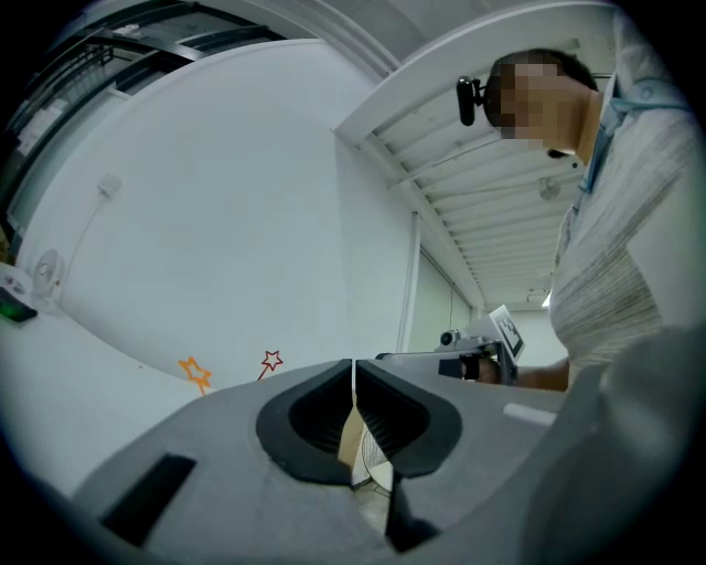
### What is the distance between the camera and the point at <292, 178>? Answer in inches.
31.8

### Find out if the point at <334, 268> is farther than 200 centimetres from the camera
No.

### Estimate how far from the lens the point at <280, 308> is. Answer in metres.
0.720

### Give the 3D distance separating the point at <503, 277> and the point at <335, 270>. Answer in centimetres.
353.9

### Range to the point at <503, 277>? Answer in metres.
2.671

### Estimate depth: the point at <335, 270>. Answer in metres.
0.949

